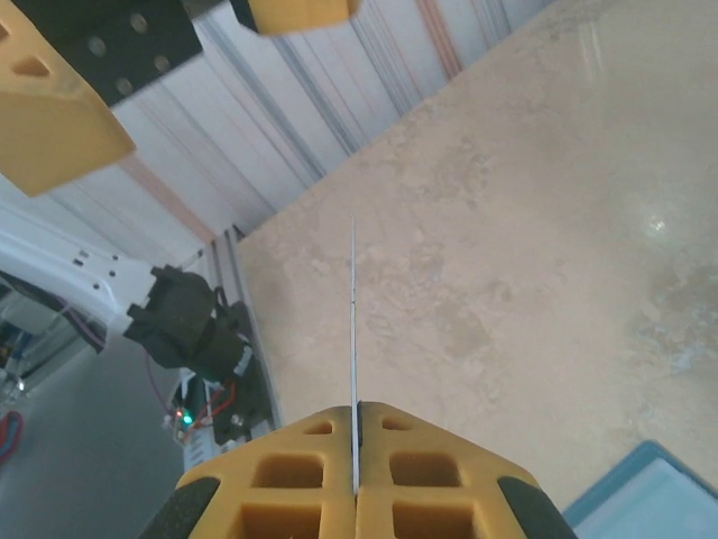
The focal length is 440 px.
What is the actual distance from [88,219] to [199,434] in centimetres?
41.9

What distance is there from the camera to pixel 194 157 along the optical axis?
0.71m

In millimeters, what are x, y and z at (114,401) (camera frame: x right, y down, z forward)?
(-350, 195, 635)

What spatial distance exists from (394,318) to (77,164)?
384 millimetres

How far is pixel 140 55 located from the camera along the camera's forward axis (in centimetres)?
15.3

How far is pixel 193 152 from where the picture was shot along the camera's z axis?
0.70 meters

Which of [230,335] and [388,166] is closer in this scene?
[230,335]

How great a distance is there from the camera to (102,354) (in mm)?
747

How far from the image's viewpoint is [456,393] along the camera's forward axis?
0.37 meters

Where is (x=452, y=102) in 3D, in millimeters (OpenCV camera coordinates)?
(146, -248, 667)

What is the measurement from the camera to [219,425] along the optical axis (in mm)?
480

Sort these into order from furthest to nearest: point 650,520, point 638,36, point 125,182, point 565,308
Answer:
point 125,182 > point 638,36 > point 565,308 > point 650,520

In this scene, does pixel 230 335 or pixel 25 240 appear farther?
pixel 230 335

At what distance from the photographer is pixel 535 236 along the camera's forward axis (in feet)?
1.42

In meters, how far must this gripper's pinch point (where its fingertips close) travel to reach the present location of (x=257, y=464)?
0.03

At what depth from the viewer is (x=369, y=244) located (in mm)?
558

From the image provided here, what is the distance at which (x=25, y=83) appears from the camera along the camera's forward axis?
0.08 m

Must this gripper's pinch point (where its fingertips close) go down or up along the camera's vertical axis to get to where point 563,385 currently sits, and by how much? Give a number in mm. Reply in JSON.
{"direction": "down", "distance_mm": 56}

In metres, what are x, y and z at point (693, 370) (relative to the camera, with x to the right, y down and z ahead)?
(0.228, 0.070, 0.296)

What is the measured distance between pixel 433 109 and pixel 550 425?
20.18 inches

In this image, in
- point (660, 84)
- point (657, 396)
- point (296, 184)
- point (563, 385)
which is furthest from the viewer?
point (296, 184)

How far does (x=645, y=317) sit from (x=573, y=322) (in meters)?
0.05

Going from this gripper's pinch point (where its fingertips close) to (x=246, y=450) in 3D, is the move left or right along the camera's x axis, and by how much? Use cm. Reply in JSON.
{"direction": "left", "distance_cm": 1.9}

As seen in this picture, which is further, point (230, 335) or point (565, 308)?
point (230, 335)

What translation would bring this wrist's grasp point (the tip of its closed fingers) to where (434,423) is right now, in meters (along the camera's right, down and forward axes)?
(0.065, 0.097, 0.273)

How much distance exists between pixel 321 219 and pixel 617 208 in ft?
1.26

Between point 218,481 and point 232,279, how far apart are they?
635 mm
